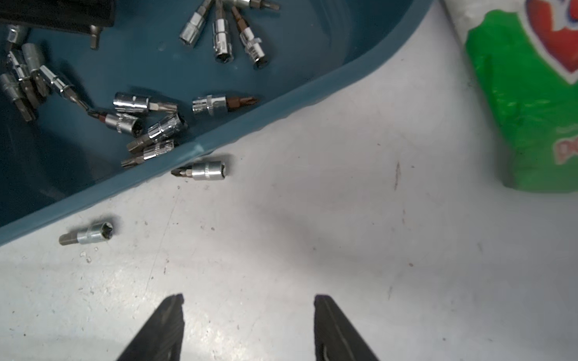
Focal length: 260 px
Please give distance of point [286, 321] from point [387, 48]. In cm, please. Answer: 13.6
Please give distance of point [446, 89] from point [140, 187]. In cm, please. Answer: 18.7
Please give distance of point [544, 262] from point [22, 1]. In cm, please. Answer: 27.6
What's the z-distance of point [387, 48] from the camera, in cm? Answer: 9.3
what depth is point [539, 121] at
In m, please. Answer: 0.137
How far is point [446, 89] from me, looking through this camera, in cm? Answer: 15.7
